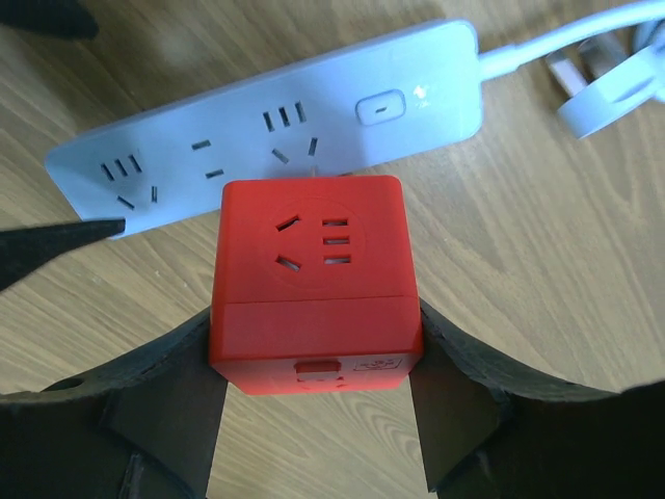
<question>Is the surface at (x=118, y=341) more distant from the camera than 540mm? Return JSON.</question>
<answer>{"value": false}</answer>
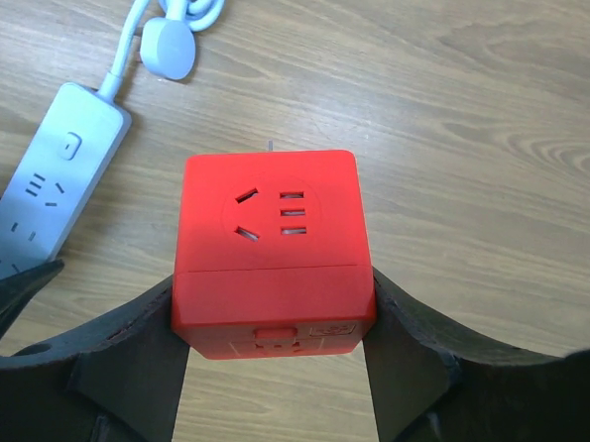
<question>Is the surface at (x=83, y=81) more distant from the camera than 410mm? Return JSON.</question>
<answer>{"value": false}</answer>
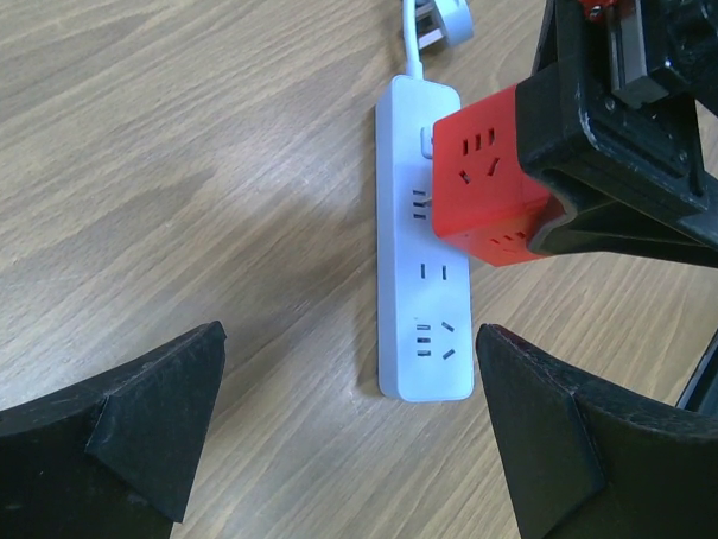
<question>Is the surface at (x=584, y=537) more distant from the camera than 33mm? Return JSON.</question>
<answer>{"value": true}</answer>
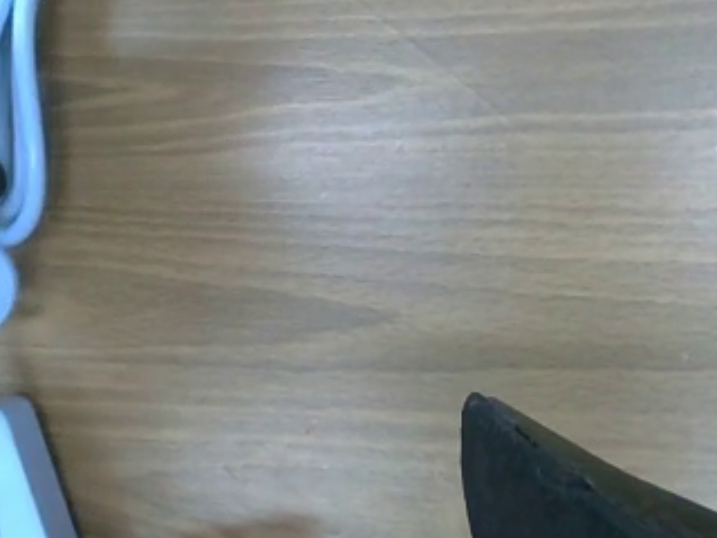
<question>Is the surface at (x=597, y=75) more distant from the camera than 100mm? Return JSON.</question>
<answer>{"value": true}</answer>
